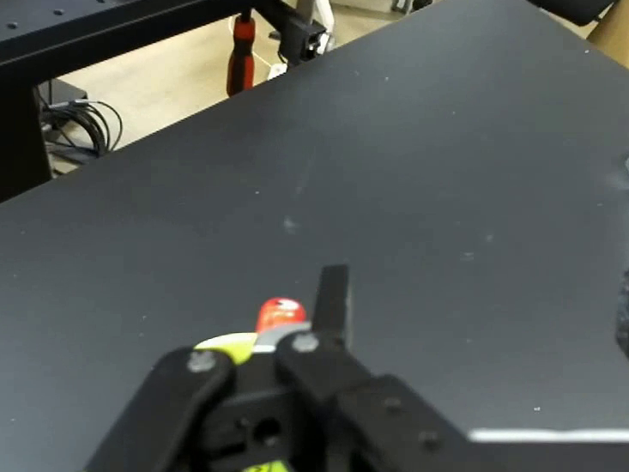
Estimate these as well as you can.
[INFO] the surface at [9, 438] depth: 32.2 centimetres
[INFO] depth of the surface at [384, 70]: 55.5 centimetres
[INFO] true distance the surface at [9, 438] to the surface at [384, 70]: 39.8 centimetres
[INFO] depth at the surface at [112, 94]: 158.3 centimetres
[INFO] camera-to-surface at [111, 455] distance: 9.2 centimetres
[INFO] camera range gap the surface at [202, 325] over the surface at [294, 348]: 25.6 centimetres
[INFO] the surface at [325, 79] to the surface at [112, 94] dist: 118.3 centimetres
